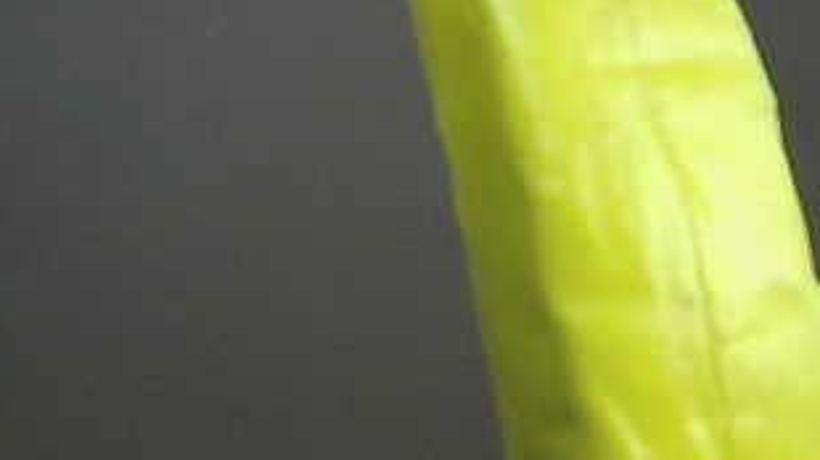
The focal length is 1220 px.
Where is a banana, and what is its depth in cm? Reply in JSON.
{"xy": [620, 207], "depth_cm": 13.1}
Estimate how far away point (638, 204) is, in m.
0.131
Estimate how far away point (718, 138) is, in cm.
13.7
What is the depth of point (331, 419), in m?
0.432
